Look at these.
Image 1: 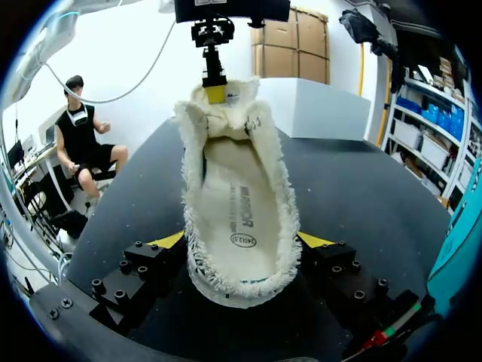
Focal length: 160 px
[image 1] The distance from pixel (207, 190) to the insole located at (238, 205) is 1.2 inches.
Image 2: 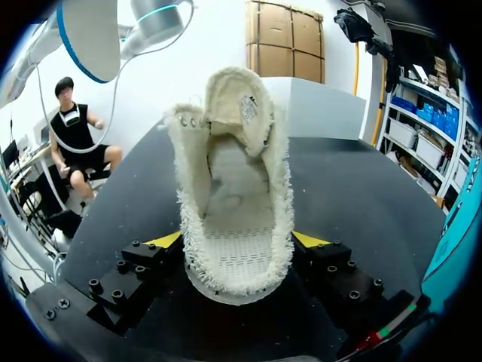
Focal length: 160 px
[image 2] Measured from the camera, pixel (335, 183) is 8.0 inches away.
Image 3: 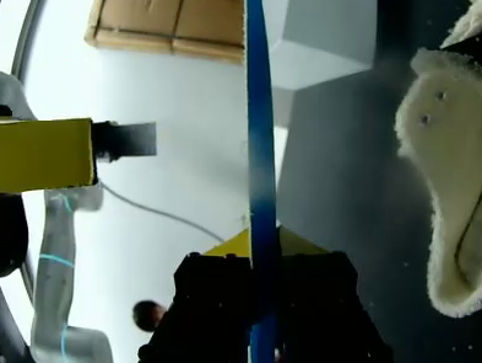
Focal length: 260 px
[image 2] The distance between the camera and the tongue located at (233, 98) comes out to 6.3 inches.
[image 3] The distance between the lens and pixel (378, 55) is 11.5 inches.
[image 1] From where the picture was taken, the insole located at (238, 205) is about 5.0 inches away.
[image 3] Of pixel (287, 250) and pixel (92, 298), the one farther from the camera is pixel (92, 298).
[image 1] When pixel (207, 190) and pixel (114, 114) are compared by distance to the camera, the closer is pixel (207, 190).
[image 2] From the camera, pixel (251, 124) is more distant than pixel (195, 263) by 3.5 inches.
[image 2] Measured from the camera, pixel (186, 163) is 4.3 inches away.
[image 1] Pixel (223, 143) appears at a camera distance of 7.4 inches.
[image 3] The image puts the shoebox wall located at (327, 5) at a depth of 11.0 inches.
